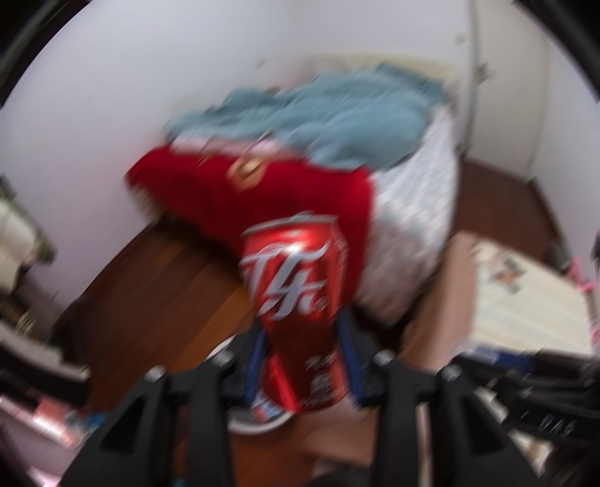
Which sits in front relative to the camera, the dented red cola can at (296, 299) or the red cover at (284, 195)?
dented red cola can
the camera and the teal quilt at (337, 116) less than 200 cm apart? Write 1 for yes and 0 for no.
1
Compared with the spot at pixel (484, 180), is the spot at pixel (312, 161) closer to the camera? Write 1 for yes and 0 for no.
1
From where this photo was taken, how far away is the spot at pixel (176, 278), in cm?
104.8
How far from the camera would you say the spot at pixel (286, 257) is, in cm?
9.7
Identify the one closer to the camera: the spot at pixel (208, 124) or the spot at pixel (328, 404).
spot at pixel (328, 404)
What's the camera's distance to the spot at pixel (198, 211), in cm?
88.4
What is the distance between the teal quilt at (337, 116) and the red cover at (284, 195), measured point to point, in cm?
34.7
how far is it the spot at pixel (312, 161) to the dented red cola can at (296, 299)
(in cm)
54.6
